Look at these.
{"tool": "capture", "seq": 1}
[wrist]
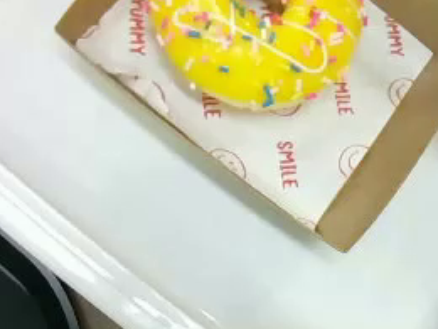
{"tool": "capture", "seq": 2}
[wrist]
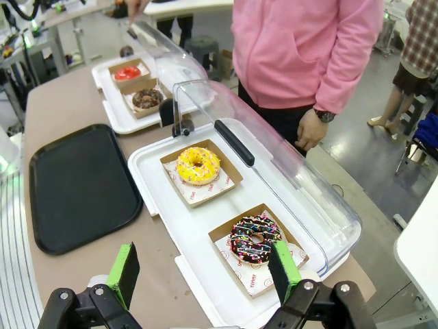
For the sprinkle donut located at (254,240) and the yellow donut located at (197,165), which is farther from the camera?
yellow donut
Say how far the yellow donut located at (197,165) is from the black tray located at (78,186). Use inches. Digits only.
11.4
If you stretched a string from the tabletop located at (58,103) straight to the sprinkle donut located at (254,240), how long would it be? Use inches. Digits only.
31.2
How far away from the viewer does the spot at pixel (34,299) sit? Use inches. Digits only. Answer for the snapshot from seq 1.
9.4
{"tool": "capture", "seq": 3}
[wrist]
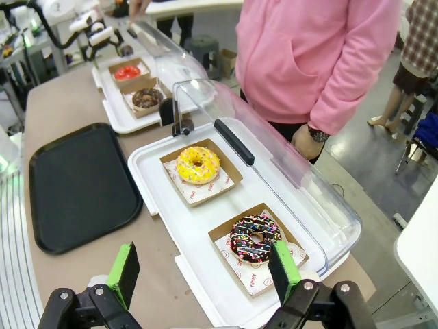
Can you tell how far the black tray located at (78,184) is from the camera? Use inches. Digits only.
20.6
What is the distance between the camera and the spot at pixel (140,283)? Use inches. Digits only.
15.6
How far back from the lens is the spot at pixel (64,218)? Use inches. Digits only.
18.3
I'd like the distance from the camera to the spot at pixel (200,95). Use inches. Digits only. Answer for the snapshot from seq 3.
18.2
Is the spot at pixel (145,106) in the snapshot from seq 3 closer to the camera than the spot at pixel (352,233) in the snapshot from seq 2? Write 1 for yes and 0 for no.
0
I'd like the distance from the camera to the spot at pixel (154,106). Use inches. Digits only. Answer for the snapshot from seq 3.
26.5
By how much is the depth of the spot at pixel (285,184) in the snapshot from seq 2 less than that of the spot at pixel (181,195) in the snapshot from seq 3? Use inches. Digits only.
6.2
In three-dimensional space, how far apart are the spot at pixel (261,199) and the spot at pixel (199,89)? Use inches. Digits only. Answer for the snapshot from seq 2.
10.2
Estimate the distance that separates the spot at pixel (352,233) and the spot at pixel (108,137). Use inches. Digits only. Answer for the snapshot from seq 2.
24.0
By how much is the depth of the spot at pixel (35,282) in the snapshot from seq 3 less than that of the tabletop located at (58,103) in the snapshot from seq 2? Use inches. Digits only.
10.4
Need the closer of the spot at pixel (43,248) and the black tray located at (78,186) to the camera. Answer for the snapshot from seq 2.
spot at pixel (43,248)
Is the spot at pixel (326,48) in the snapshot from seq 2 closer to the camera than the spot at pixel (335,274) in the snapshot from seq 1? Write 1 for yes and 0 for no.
0
